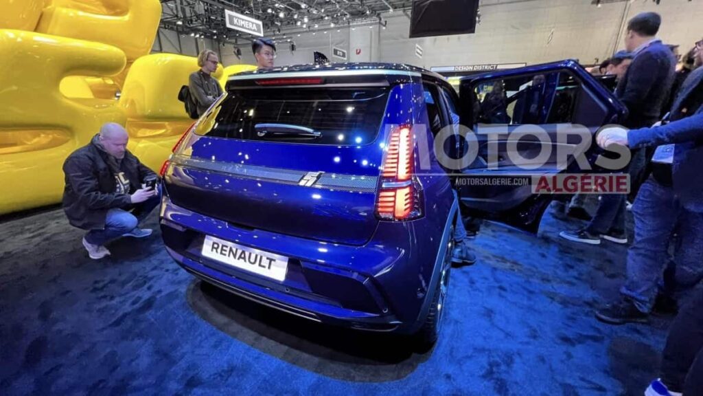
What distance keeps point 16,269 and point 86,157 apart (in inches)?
39.3

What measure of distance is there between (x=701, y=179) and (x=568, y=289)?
112cm

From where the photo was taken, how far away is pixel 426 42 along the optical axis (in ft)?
47.4

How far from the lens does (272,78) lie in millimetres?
1445

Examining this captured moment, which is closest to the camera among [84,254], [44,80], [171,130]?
[84,254]

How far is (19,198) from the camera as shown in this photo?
9.78ft

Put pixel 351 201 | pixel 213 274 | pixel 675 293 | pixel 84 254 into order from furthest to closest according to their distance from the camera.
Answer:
pixel 84 254 > pixel 675 293 > pixel 213 274 > pixel 351 201

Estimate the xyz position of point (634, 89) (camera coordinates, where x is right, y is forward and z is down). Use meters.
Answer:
(2.27, 2.37, -0.87)

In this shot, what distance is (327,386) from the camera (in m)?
1.39

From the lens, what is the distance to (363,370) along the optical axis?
1.47 m

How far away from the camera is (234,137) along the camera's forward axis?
1464 millimetres

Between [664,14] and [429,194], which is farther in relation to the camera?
[664,14]

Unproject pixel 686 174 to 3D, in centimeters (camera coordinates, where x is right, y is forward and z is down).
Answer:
(169, 148, -12)

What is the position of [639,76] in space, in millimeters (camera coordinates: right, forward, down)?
(2253, 2303, -948)

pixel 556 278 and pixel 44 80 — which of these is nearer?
pixel 556 278

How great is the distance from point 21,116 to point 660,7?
16.8 m

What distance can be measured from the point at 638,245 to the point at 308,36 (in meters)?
19.3

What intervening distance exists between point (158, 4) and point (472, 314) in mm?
6278

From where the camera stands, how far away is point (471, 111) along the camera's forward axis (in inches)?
109

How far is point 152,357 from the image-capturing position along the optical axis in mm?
1517

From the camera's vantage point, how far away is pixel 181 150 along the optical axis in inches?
63.0

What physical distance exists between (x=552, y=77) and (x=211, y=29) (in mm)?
20465

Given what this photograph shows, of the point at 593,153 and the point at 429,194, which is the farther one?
the point at 593,153
